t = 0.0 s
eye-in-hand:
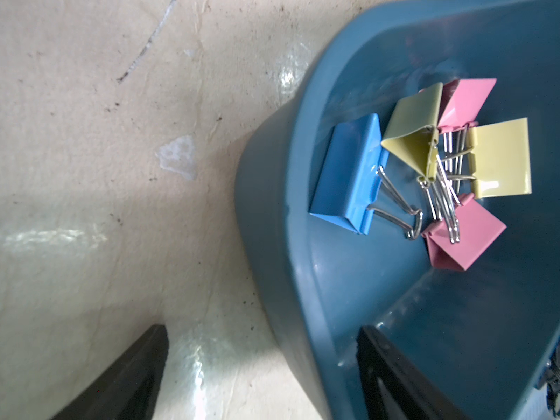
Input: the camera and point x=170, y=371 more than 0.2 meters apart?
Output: no
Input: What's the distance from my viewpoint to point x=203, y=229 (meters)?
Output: 0.100 meters
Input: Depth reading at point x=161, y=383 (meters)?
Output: 0.095 meters
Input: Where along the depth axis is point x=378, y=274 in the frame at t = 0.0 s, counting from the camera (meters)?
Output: 0.152 meters
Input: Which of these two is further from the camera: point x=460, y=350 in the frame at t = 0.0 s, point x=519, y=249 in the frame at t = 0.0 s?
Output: point x=519, y=249 in the frame at t = 0.0 s
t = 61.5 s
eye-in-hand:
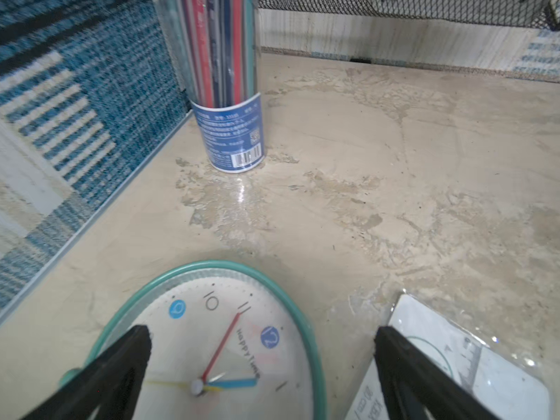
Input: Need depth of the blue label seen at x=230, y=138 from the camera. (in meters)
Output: 0.221 meters
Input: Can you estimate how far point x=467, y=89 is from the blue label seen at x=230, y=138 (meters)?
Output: 0.330 meters
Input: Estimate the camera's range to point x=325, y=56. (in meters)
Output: 0.427 meters
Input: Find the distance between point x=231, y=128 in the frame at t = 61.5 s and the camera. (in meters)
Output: 0.215 meters
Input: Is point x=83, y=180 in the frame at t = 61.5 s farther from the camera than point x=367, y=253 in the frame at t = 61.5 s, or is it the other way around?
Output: point x=83, y=180 in the frame at t = 61.5 s
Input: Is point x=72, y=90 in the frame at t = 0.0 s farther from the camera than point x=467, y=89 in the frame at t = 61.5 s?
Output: no
